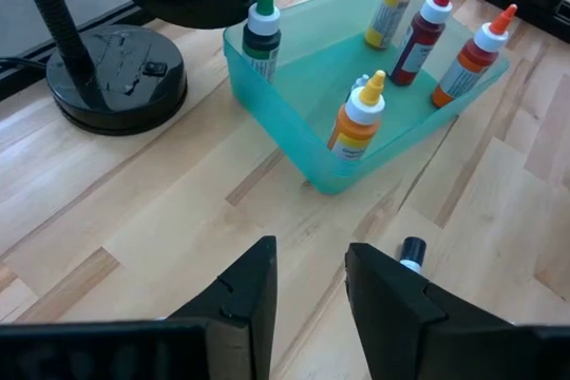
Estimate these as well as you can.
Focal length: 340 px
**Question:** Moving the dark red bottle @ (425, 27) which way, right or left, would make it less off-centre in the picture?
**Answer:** left

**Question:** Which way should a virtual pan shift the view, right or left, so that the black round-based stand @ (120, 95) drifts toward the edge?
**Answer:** right

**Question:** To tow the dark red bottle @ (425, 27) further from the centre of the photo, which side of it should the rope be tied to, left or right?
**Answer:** right

